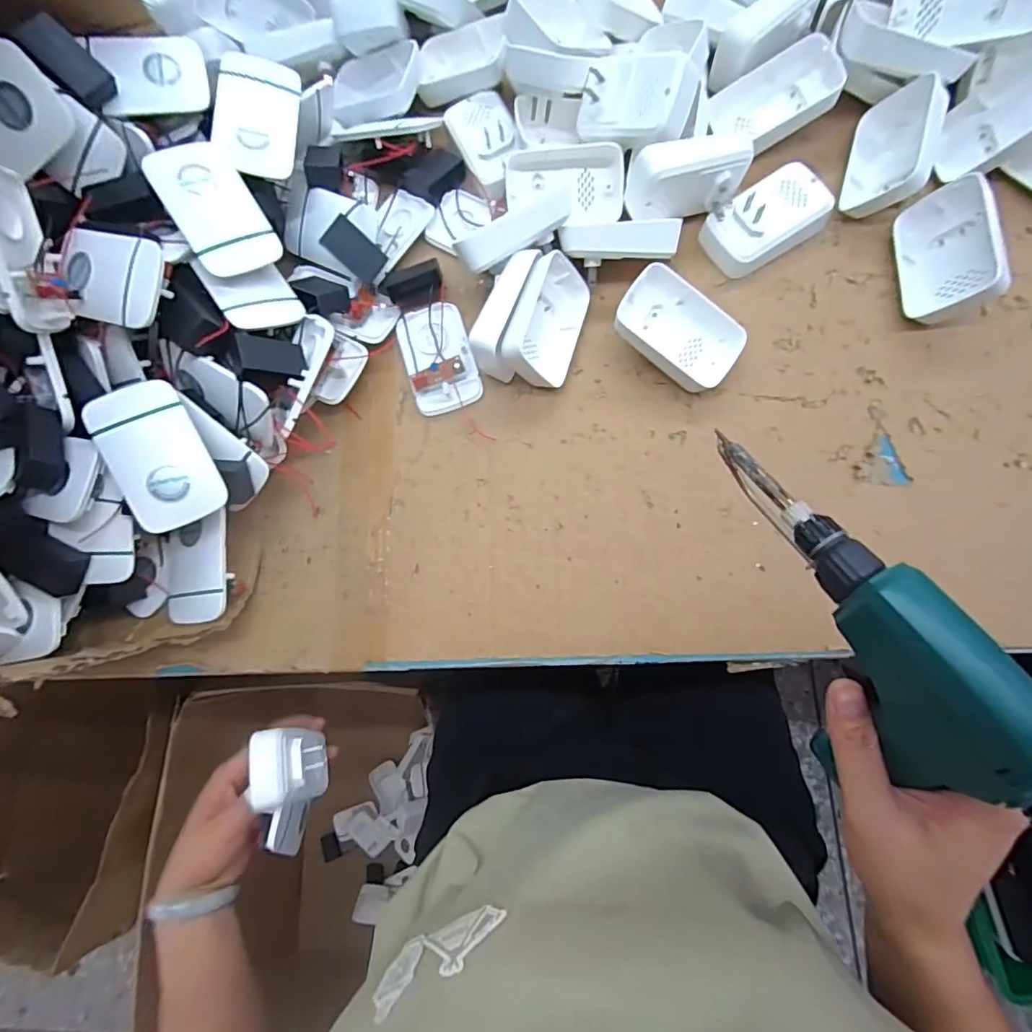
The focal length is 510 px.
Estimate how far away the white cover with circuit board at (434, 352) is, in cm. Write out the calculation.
Endpoints: (424, 307), (456, 410)
True span ≈ 9.1 cm
Span in pixels = √((456 - 424)² + (410 - 307)²) = 108 px
Depth = focal length × true span / span in pixels = 510 × 9.1 / 108 = 43.0 cm
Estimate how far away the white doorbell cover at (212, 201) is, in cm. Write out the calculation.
Endpoints: (173, 146), (253, 271)
True span ≈ 10.8 cm
Span in pixels = √((253 - 173)² + (271 - 146)²) = 148 px
Depth = focal length × true span / span in pixels = 510 × 10.8 / 148 = 37.2 cm
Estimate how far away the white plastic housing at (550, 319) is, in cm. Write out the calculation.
Endpoints: (567, 258), (526, 381)
True span ≈ 10.4 cm
Span in pixels = √((567 - 526)² + (381 - 258)²) = 130 px
Depth = focal length × true span / span in pixels = 510 × 10.4 / 130 = 40.8 cm
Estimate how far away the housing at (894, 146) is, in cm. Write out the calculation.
Endpoints: (937, 75), (844, 216)
True span ≈ 13.2 cm
Span in pixels = √((937 - 844)² + (216 - 75)²) = 169 px
Depth = focal length × true span / span in pixels = 510 × 13.2 / 169 = 39.8 cm
